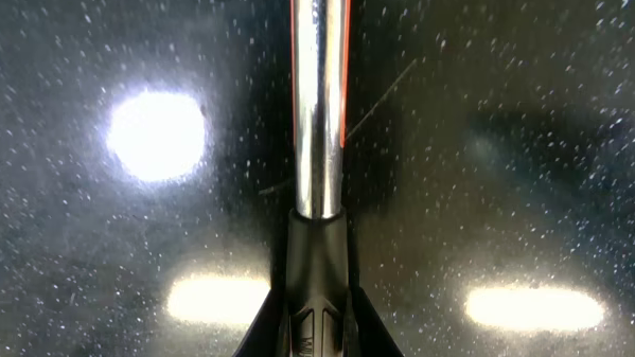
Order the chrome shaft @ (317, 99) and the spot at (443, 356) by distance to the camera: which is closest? The chrome shaft @ (317, 99).
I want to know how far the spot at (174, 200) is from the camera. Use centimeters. ~8.2 centimeters.
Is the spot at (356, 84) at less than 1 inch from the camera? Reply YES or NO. NO.
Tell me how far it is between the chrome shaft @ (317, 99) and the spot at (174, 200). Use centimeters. ~4.2 centimeters.
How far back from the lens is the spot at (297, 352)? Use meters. ~0.088 meters.
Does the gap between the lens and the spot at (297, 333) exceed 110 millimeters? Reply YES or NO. NO.
